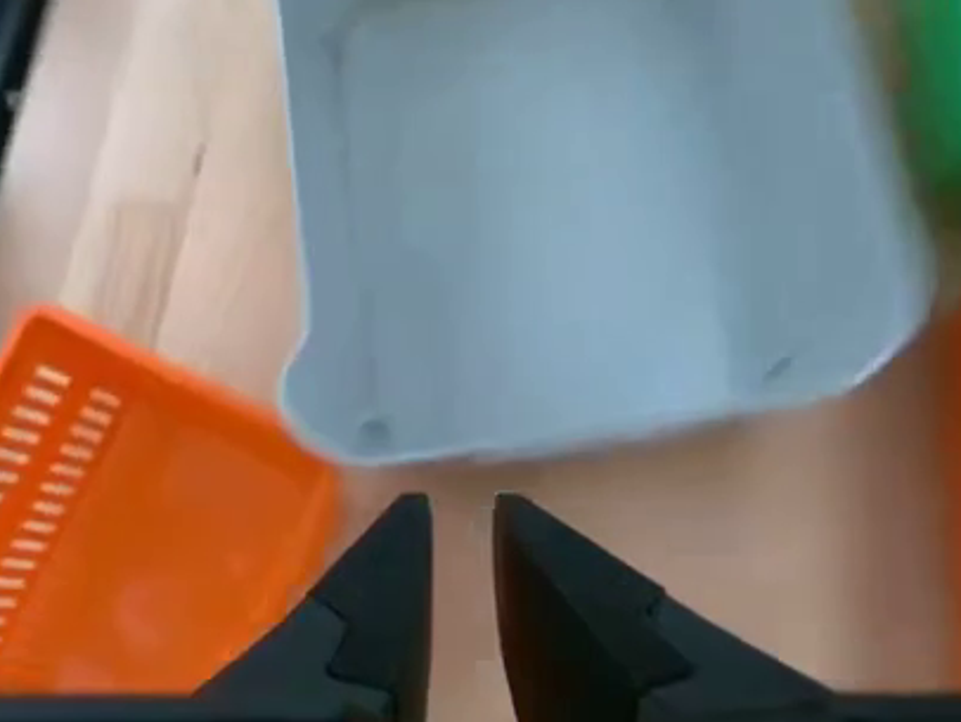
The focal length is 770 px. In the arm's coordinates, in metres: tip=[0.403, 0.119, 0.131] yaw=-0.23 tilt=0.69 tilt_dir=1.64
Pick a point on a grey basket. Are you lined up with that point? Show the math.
Grey basket: pixel (592, 192)
Spot straight below the gripper: (539, 588)
Offset right in the picture ≈ 0.025 m
Offset up in the picture ≈ 0.123 m
Picture right, in the arm's axes = (cos(yaw), sin(yaw)) = (cos(-0.23), sin(-0.23)) = (0.974, -0.228)
Picture up, in the arm's axes = (-sin(yaw), cos(yaw)) = (0.228, 0.974)
Move = offset right × picture right + offset up × picture up = 0.025 × (0.974, -0.228) + 0.123 × (0.228, 0.974) = (0.052, 0.114) m
Goal = tip + move = (0.403, 0.119) + (0.052, 0.114) = (0.455, 0.233) m
Distance to move = √(0.052² + 0.114²) = 0.125 m
Lined up (within 0.02 m)? 0.125 ≥ 0.02, so no
